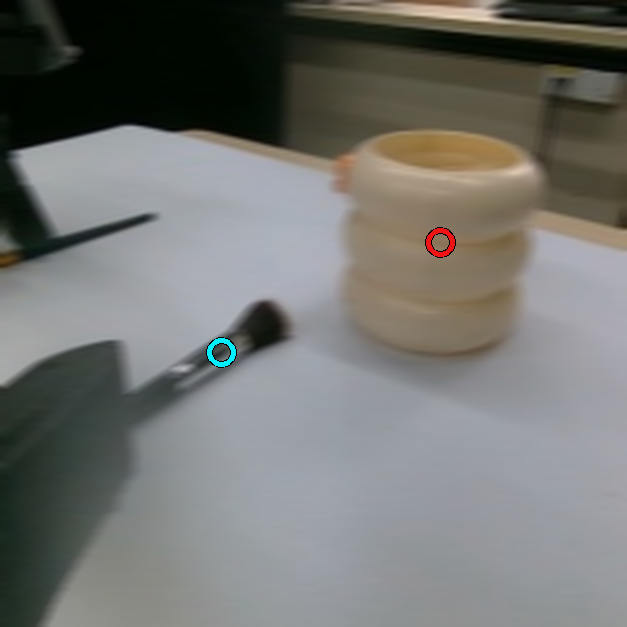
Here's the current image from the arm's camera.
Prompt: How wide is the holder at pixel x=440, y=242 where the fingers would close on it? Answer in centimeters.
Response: Maybe 9.7 centimetres.

